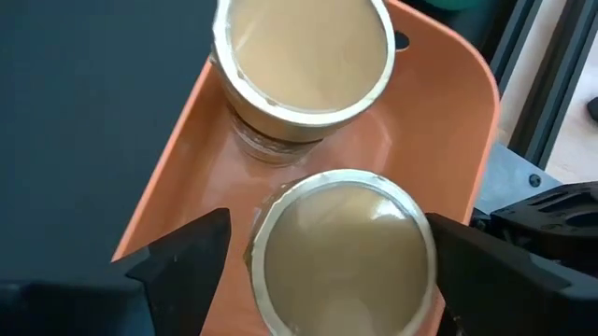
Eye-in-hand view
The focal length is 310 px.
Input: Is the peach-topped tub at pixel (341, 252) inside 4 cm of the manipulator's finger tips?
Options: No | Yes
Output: Yes
